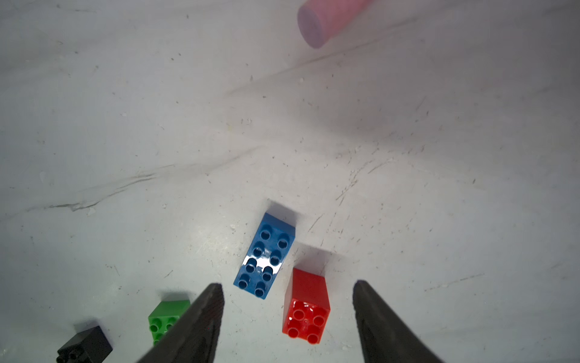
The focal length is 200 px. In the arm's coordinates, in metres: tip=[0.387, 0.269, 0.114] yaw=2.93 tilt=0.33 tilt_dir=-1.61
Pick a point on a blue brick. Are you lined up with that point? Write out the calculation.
Blue brick: pixel (275, 236)
Spot straight below the gripper: (294, 221)
Offset right in the image ≈ -0.015 m
Offset up in the image ≈ -0.007 m
Image right, in the arm's axes = (cos(yaw), sin(yaw)) = (cos(2.93), sin(2.93)) = (-0.978, 0.210)
Image up, in the arm's axes = (-sin(yaw), cos(yaw)) = (-0.210, -0.978)
Move = offset right · image right + offset up · image up = -0.015 · (-0.978, 0.210) + (-0.007) · (-0.210, -0.978) = (0.016, 0.004) m
Target = tip + move = (0.387, 0.269) + (0.016, 0.004) = (0.403, 0.273) m
Length of the move = √(0.016² + 0.004²) = 0.016 m
Lined up (within 0.02 m)? 0.016 < 0.02, so yes
